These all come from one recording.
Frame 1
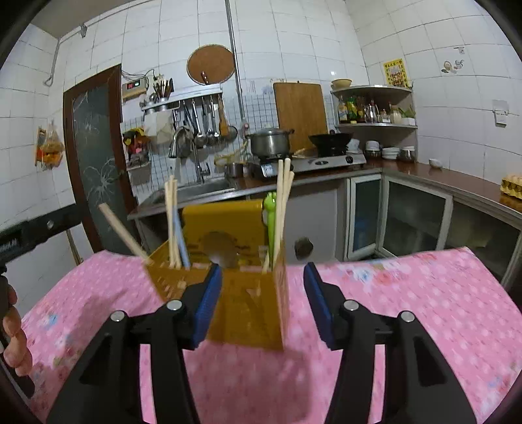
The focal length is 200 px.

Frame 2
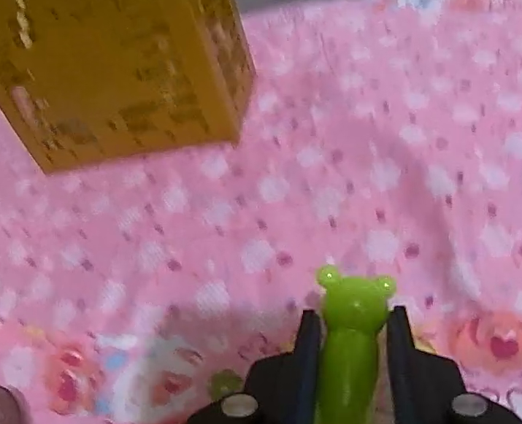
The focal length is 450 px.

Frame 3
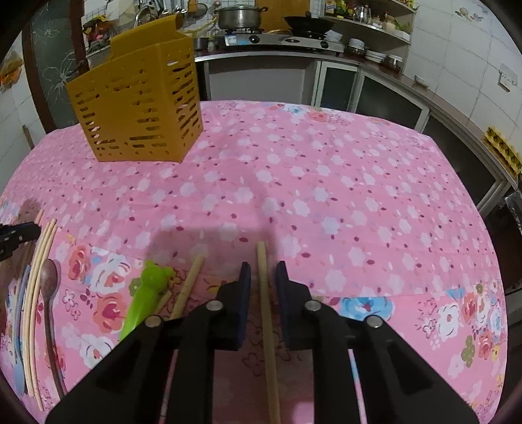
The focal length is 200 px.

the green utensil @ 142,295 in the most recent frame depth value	0.1m
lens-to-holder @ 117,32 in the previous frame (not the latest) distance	0.2m
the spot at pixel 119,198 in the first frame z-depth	1.3m
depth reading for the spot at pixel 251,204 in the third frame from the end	0.2m
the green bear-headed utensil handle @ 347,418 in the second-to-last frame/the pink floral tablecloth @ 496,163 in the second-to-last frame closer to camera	The green bear-headed utensil handle
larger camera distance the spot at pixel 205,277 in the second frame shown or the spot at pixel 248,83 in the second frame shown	The spot at pixel 248,83 in the second frame shown
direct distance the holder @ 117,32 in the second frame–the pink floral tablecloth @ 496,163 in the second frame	0.2m
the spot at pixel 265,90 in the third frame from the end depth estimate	1.4m
